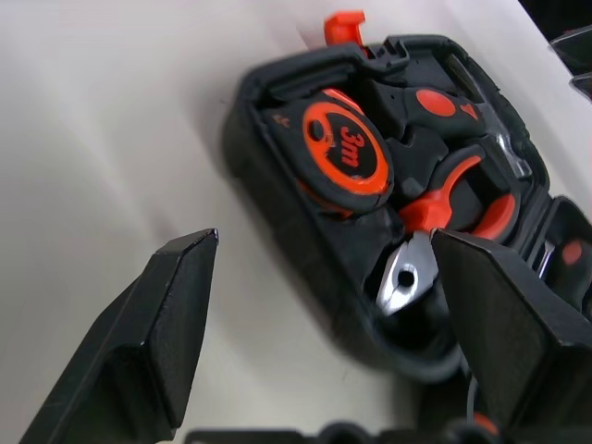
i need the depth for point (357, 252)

Somewhere near 14.1 centimeters.

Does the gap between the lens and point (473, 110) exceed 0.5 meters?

no

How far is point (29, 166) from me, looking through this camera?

10.8 centimeters.

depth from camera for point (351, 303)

The camera is 13.4 centimeters from point (351, 303).

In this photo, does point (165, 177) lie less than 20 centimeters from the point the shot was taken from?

yes

